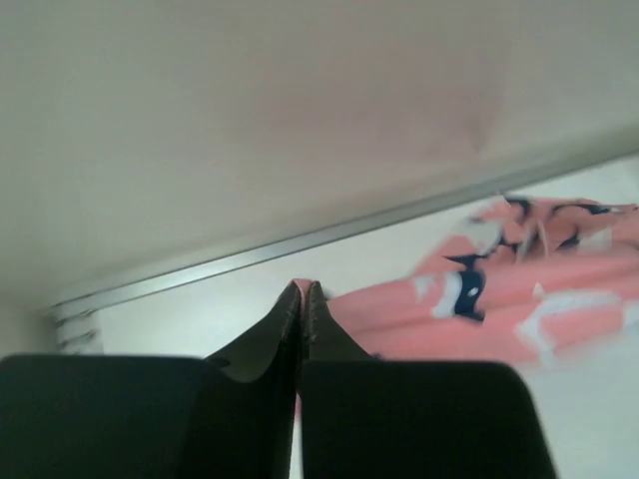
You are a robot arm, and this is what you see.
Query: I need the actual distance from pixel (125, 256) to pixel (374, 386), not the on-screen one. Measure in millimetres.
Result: 436 millimetres
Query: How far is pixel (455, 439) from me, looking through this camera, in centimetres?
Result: 2.9 centimetres
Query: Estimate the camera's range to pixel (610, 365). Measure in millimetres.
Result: 503 millimetres
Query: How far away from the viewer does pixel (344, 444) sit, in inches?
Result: 1.1 inches
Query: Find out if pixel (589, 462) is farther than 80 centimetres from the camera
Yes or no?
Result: No
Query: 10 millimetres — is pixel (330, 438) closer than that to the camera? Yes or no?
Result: No
